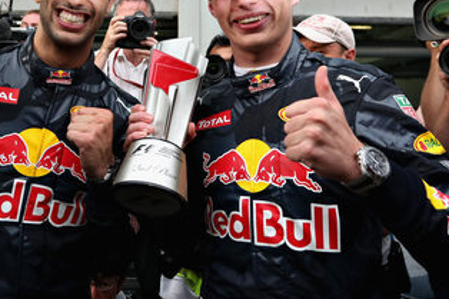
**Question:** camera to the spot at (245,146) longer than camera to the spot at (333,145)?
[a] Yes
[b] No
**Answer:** a

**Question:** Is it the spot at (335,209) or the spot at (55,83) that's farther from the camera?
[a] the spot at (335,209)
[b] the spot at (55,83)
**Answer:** b

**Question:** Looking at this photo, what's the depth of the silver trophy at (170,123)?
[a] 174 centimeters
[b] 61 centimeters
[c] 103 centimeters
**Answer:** c

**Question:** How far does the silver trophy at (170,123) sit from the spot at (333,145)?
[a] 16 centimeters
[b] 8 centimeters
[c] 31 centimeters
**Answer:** c

